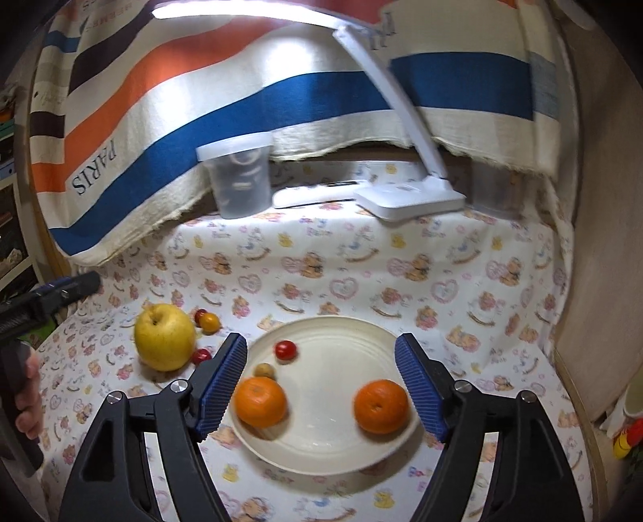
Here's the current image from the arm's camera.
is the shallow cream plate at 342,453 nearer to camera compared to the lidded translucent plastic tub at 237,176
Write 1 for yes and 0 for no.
1
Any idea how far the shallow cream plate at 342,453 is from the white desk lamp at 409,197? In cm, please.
That's roughly 26.8 cm.
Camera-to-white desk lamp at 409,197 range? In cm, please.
Roughly 25.5 cm.
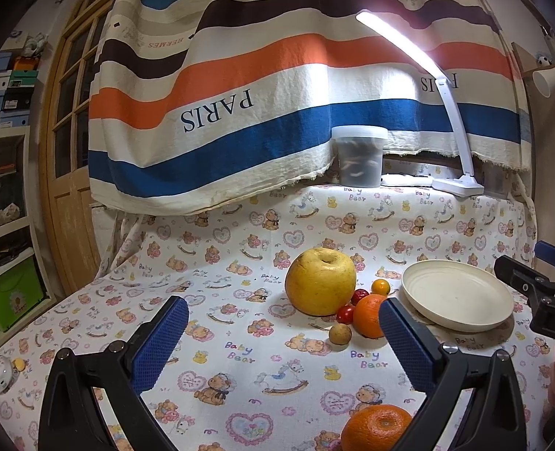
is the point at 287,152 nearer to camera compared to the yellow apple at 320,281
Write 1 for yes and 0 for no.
0
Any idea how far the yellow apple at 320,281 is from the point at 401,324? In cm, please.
That's roughly 16.1 cm.
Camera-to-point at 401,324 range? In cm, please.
Roughly 8.0 cm.
